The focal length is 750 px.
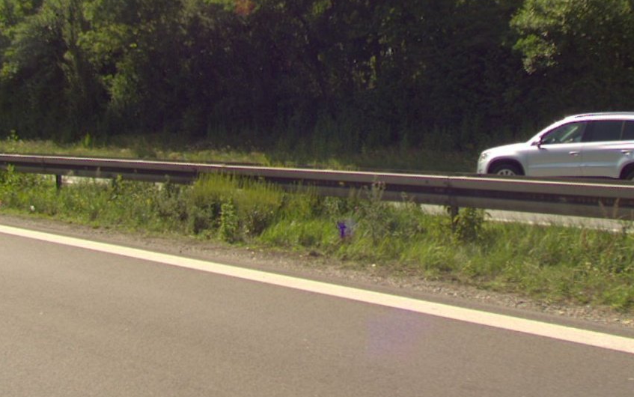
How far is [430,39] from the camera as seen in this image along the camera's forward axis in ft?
109

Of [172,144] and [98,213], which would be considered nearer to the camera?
[98,213]

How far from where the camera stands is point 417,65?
117 feet

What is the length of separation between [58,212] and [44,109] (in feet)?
148

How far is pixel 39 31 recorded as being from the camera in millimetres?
52047

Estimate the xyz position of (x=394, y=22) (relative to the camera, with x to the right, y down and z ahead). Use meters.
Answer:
(3.44, -7.67, 33.08)

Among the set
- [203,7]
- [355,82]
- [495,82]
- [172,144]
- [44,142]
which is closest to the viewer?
[495,82]

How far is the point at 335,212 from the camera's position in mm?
9204

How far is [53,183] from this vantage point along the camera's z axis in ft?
44.0

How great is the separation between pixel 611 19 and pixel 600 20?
428 millimetres

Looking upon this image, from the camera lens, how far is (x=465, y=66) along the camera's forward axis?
3159cm

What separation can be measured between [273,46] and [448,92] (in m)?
10.9

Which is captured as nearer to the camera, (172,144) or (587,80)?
(587,80)

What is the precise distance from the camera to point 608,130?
93.4ft

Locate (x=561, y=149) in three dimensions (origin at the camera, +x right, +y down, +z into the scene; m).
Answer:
(9.33, -1.87, 28.99)

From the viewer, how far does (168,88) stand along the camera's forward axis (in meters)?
44.8

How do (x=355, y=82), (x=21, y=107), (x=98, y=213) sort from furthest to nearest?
(x=21, y=107) → (x=355, y=82) → (x=98, y=213)

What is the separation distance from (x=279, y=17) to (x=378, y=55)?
262 inches

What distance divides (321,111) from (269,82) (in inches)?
142

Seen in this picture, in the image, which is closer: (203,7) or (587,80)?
(587,80)

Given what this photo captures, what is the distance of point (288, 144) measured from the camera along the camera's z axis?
37488 millimetres

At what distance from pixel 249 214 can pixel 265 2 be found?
27.8 m

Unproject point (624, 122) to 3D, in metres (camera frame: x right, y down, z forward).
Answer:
(11.45, -2.77, 28.23)
